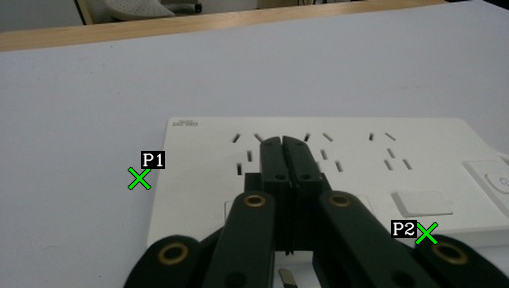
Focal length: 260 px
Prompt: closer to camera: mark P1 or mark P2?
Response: Mark P2.

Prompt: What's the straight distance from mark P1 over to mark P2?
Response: 160 mm.

